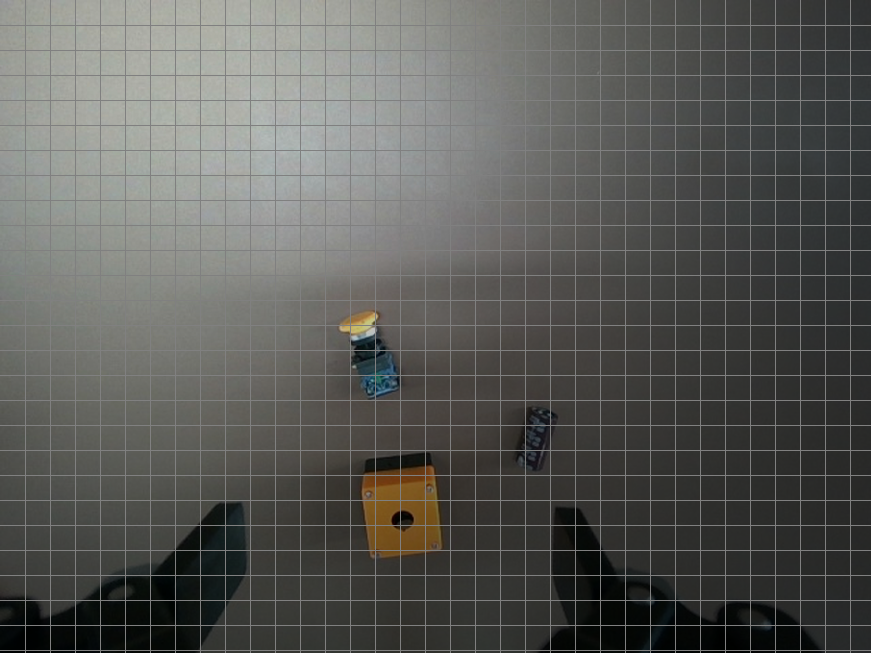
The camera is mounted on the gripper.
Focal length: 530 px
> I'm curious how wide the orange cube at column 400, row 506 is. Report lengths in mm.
73
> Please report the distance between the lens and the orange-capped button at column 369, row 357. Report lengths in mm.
512
